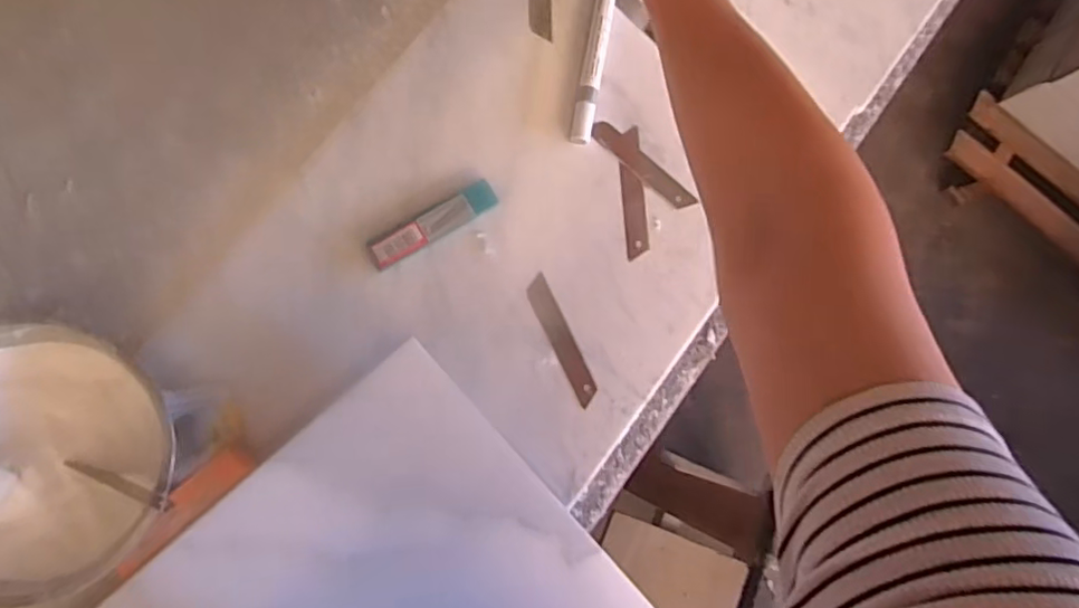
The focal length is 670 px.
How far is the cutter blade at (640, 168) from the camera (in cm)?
51.1
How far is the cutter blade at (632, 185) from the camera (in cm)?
50.9
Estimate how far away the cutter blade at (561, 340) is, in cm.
49.0
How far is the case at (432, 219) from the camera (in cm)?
47.8
